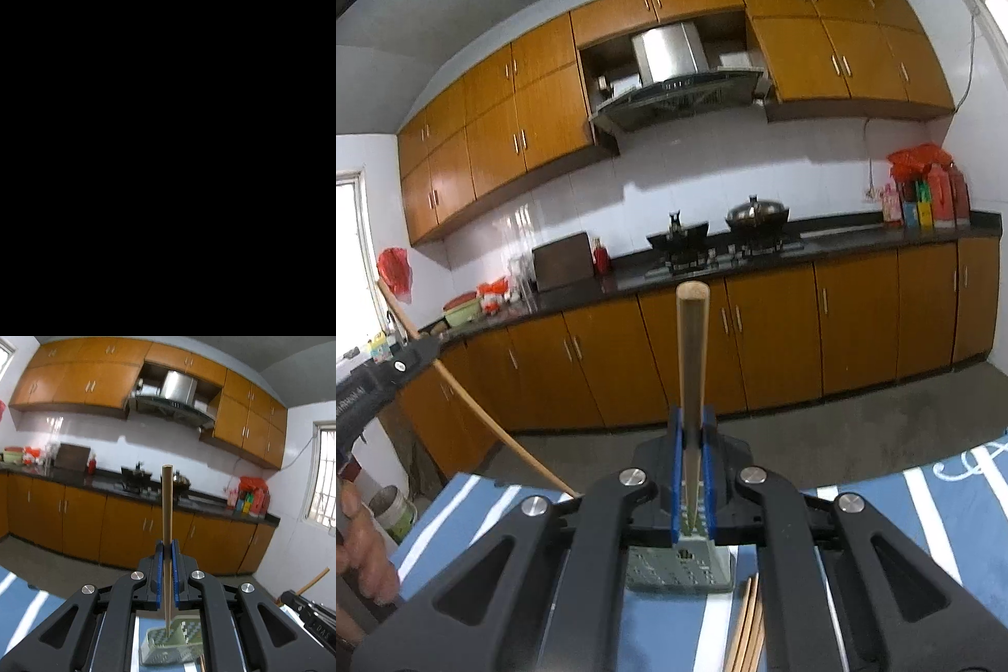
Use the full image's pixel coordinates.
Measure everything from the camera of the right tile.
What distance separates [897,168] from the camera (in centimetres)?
130.1

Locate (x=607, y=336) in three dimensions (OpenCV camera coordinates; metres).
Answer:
(-0.297, 0.001, 1.436)

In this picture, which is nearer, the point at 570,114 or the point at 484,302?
the point at 570,114

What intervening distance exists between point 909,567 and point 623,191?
6.341 feet

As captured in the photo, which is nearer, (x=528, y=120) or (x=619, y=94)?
(x=619, y=94)

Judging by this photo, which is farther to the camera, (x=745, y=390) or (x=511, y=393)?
(x=511, y=393)

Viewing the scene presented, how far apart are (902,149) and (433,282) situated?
3.383 metres

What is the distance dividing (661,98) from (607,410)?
156.3 centimetres

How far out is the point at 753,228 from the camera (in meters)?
1.378

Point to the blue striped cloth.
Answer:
(1003, 543)

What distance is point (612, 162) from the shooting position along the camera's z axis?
1663 millimetres

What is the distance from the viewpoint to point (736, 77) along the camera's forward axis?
40.72 inches

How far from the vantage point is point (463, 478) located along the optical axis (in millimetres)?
529

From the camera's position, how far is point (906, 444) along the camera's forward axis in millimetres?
986

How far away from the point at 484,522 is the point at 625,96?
156.6 cm

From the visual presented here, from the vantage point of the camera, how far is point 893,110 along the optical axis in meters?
1.096

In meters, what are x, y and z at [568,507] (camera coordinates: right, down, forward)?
(-0.028, 0.044, 0.071)

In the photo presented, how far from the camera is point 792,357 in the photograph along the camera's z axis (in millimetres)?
1345
